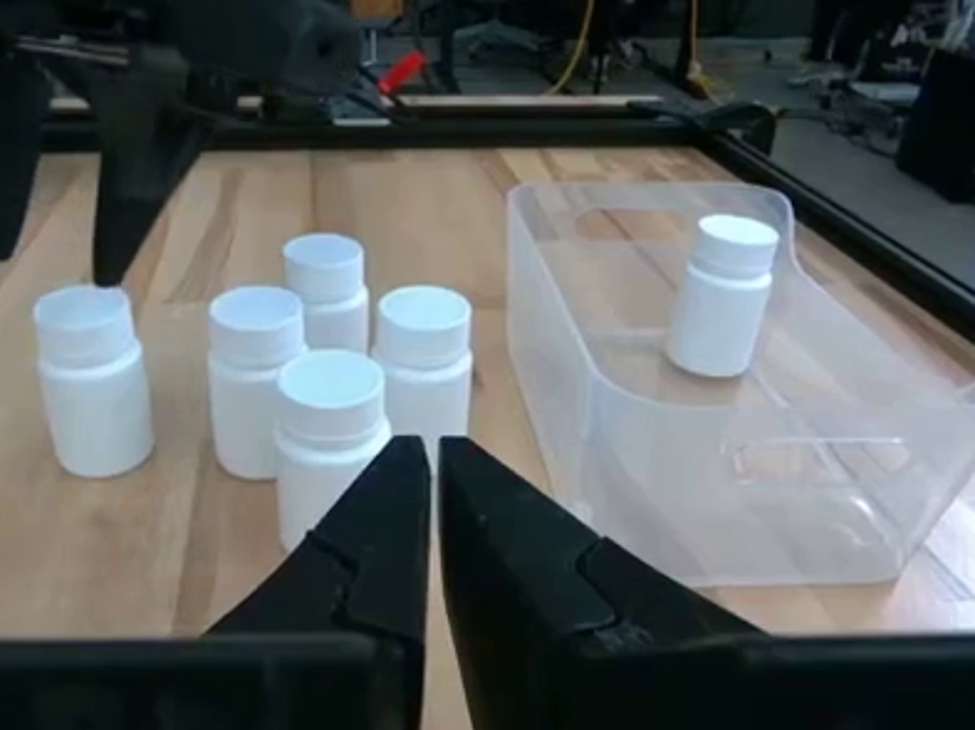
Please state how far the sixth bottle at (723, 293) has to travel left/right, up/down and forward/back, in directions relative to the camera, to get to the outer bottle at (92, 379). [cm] 26.5cm to the left, 3.7cm down, 6.2cm back
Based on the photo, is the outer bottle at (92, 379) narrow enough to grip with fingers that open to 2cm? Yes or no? no
